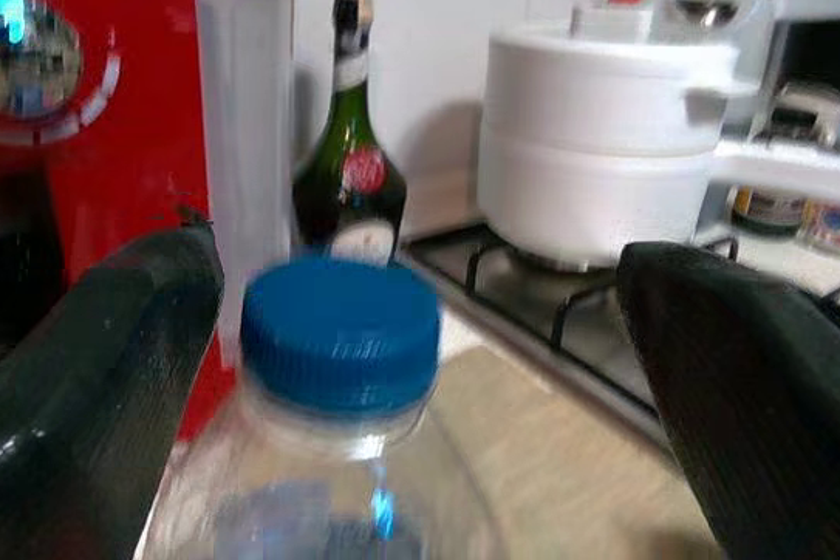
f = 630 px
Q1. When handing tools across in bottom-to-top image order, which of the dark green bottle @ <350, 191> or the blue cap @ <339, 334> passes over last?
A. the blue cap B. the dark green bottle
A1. B

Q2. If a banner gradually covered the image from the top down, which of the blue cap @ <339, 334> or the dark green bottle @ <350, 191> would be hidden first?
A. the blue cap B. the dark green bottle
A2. B

